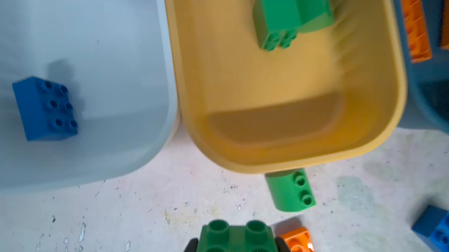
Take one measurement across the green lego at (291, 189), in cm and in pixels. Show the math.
Actual size ~ 3.6 cm
Edges: (272, 196), (309, 184)
Size in the image = sqrt((309 - 272)**2 + (196 - 184)**2) = 39 px
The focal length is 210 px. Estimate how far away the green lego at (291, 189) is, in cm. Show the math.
Depth = focal length * actual size / size in the image = 210 * 3.6 / 39 = 19.4 cm
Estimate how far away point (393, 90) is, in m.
0.150
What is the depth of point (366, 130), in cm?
16.2
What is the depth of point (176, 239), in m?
0.200
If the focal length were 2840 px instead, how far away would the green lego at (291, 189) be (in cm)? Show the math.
Depth = focal length * actual size / size in the image = 2840 * 3.6 / 39 = 262.2 cm
